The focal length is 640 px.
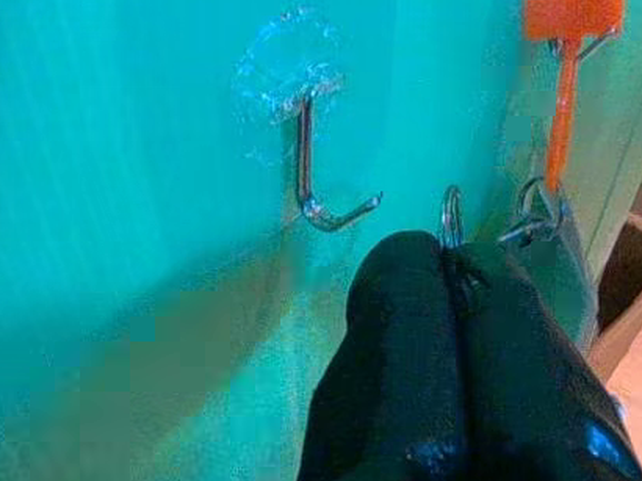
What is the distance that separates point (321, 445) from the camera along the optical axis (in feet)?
0.216

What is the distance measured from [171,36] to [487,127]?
0.340ft

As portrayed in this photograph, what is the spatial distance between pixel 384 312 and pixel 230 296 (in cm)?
4.4

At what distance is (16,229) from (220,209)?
3.0 cm

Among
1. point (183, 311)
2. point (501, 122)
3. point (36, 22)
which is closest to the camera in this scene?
point (36, 22)

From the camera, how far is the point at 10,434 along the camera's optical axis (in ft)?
0.293

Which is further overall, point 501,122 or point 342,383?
point 501,122

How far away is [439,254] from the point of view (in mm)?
91

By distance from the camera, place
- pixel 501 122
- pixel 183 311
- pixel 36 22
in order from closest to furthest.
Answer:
pixel 36 22, pixel 183 311, pixel 501 122

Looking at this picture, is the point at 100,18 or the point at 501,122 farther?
the point at 501,122

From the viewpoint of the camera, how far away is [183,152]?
88 millimetres

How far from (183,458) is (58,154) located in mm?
72

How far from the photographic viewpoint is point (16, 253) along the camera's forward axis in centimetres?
7.7

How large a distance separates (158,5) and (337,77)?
1.39 inches

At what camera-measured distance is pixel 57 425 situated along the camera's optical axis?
9.5cm

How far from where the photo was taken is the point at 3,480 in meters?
0.093

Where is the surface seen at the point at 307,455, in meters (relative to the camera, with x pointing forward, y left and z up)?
(0.067, 0.001, -0.022)

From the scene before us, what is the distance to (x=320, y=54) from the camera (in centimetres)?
9.8

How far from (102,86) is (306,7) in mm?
32

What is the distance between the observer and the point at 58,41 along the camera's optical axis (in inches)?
2.74

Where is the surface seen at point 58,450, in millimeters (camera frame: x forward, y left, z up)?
(98, 38, -30)

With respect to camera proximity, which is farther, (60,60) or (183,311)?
(183,311)

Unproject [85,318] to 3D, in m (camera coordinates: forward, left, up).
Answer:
(0.089, 0.031, -0.010)
